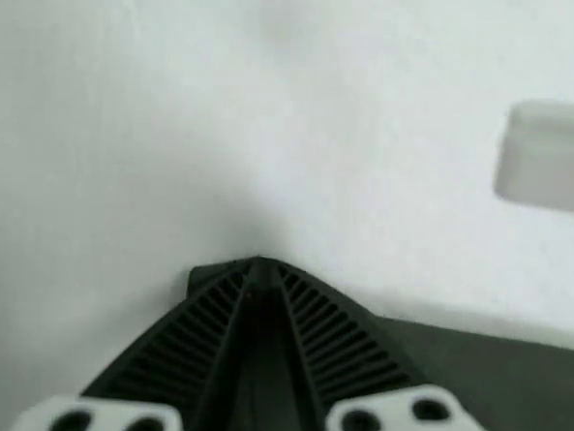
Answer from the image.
The spot at <550, 410> lies at roughly five inches from the camera.
The distance between the camera and the spot at <515, 191> comes out to five inches.
From the spot at <515, 191> to the spot at <259, 28> it is three inches.
The segment joining the spot at <434, 332> and the spot at <80, 312> has a length of four inches.
Seen from the camera, the spot at <80, 312> lies at a depth of five inches.
